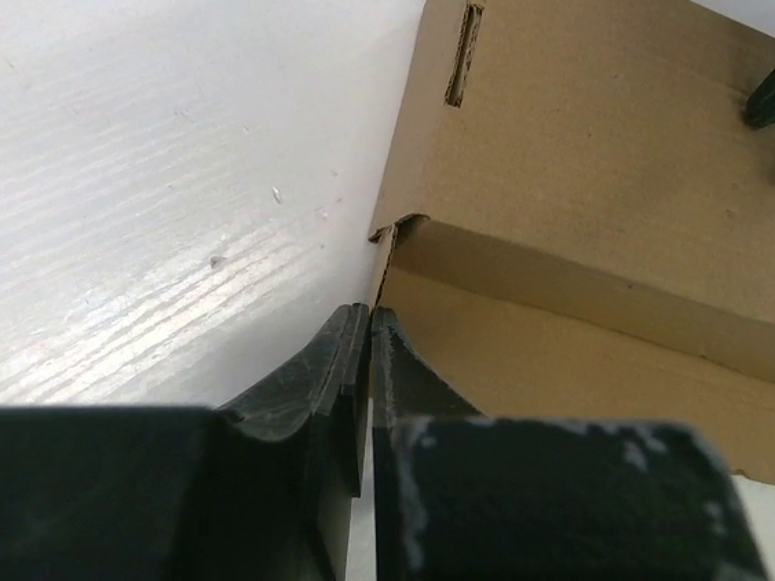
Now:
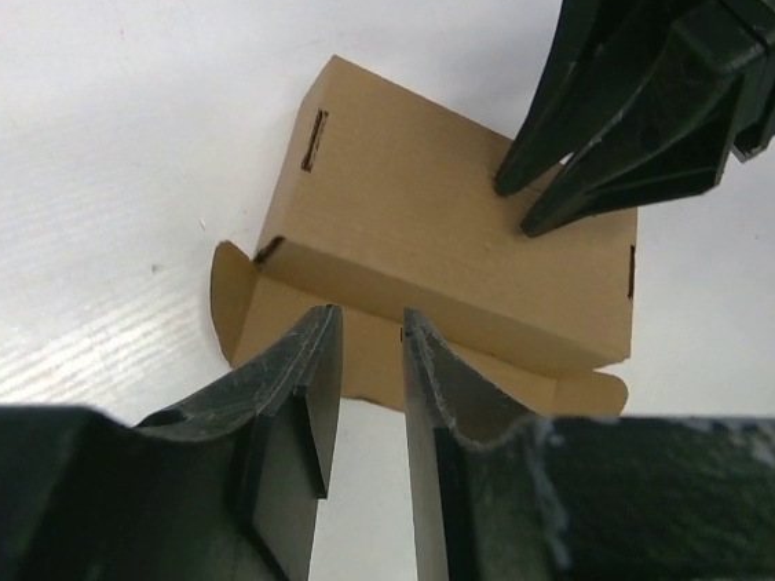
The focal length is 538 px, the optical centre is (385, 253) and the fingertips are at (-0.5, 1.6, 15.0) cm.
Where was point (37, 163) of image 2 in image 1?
[47, 121]
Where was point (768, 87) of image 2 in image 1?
out of view
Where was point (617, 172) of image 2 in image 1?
out of view
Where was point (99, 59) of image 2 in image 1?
out of view
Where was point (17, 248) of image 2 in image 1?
[28, 245]
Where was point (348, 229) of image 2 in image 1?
[522, 196]
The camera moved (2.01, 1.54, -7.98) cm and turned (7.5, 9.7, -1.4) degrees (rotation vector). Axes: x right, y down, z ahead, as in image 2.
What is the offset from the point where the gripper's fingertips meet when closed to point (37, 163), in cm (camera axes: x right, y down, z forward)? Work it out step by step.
Match in image 1: (47, 121)
Lens distortion: small
Corrected for the turn = (47, 121) rotated by (-7.5, -9.7, 1.4) degrees = (-82, 171)
Disparity in x = -82 - 37 = -119 px
Pixels from centre = -82 - 385 = -467 px
Depth = (focal length * move right - pixels from centre * move ahead) / disparity = (538 * 2.01 - (-467) * (-7.98)) / (-119) = (1081.38 - 3726.66) / (-119) = -2645.28 / (-119) = 22.2 cm
Right of the camera: about -14.6 cm
Down from the camera: about -3.8 cm
Offset = (right, down, depth) - fingertips = (-14.6, -3.8, 22.2) - (-0.5, 1.6, 15.0) = (-14.1, -5.4, 7.2) cm
Between the fingers? no
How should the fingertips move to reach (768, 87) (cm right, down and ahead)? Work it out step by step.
Match in image 1: out of view, so can't triangulate
Depth: about 15.2 cm
Right of the camera: about 11.1 cm
Down from the camera: about -4.8 cm
Offset = (right, down, depth) - fingertips = (11.1, -4.8, 15.2) - (-0.5, 1.6, 15.0) = (11.6, -6.4, 0.2) cm
Between the fingers? no
